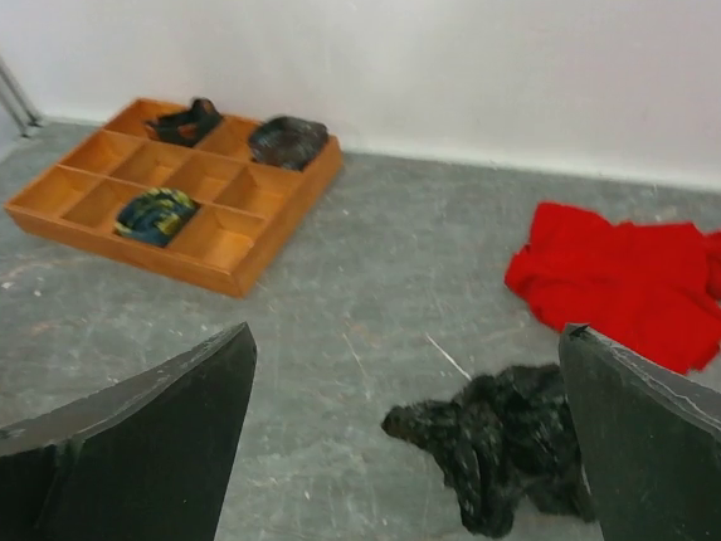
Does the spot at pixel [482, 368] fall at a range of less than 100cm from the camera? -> yes
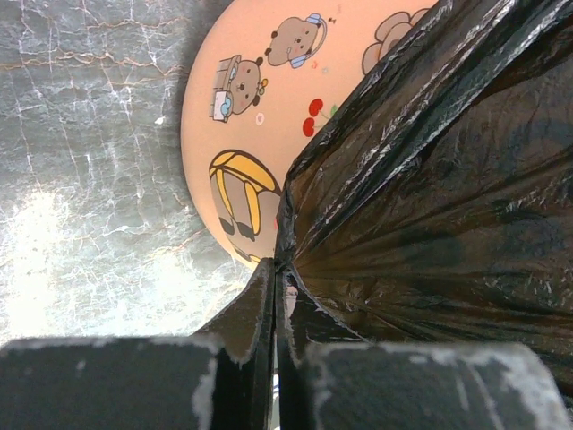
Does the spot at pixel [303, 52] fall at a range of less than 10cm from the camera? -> no
